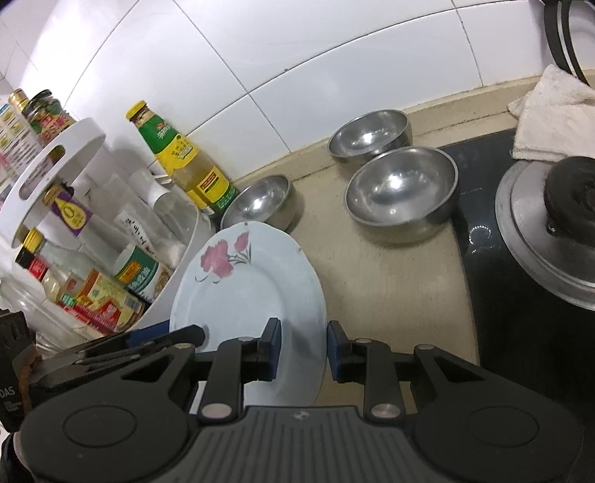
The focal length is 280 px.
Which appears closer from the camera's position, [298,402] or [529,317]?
[298,402]

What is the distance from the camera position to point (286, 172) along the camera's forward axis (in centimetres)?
46.8

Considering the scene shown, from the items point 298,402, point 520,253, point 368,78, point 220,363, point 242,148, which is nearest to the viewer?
point 220,363

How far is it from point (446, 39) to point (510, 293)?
32.5cm

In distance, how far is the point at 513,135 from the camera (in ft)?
0.878

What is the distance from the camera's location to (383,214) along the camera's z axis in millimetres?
275

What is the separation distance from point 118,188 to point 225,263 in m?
0.266

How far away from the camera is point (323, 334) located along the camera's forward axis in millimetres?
137

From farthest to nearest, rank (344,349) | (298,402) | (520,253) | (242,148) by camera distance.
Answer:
1. (242,148)
2. (520,253)
3. (298,402)
4. (344,349)

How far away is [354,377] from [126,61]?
20.73 inches

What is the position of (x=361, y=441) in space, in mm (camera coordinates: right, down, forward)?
(12, 38, 45)

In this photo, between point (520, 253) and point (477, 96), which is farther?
point (477, 96)

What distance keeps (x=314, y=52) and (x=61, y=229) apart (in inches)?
16.40

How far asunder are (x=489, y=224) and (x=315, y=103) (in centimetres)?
29.0

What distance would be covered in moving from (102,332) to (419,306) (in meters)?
0.461

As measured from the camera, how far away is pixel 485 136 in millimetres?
294

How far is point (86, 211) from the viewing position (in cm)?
30.5

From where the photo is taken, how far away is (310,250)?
0.343 meters

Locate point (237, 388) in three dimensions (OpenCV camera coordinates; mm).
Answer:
(-15, 37, 65)

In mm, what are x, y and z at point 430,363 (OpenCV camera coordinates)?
(40, 36, 74)

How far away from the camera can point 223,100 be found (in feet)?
1.309

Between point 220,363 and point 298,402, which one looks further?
point 298,402

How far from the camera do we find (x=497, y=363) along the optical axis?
15.0 cm
